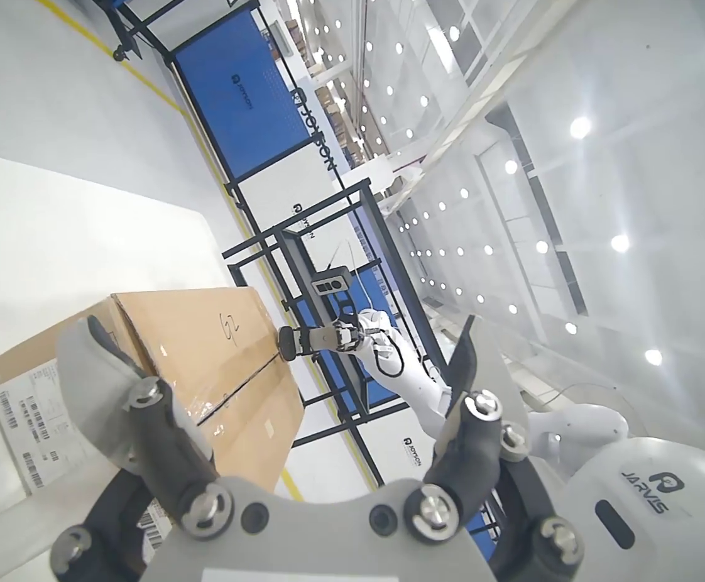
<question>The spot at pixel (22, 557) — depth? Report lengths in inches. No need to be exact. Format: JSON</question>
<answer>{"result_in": 7}</answer>
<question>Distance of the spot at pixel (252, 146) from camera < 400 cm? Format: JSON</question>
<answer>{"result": true}</answer>
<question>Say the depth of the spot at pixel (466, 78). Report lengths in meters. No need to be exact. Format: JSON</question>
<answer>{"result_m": 4.49}</answer>
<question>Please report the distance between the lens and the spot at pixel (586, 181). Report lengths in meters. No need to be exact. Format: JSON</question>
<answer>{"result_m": 4.28}</answer>
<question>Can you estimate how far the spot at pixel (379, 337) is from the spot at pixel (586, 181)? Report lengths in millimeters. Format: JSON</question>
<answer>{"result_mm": 5095}</answer>
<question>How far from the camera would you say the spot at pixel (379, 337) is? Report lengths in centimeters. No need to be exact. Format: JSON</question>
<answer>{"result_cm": 55}</answer>
